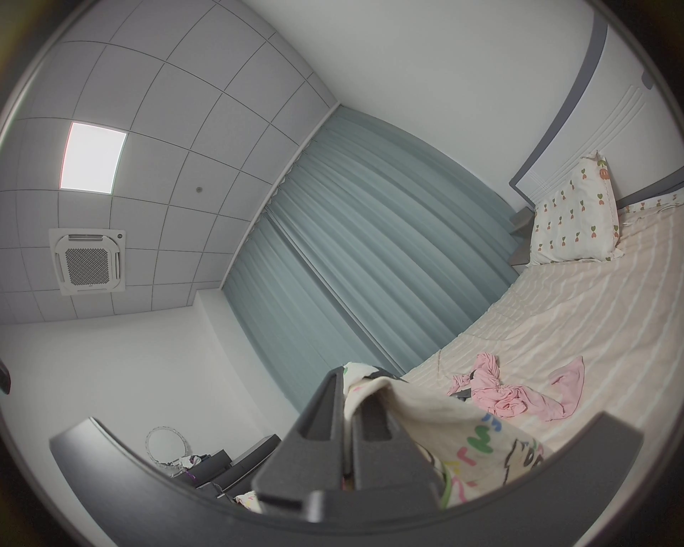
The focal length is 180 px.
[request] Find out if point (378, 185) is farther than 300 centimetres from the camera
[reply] no
